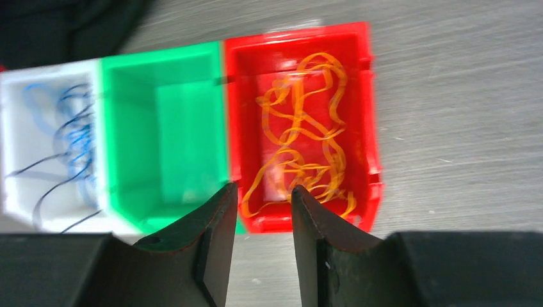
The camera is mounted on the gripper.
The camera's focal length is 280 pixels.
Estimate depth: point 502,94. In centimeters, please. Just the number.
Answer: 26.5
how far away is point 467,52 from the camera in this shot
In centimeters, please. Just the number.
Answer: 27.0
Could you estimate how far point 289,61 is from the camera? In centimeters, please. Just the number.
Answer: 26.3
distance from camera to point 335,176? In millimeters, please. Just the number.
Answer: 283
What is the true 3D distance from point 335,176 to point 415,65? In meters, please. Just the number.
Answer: 0.139
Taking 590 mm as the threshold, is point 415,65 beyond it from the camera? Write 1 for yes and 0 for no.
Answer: 0
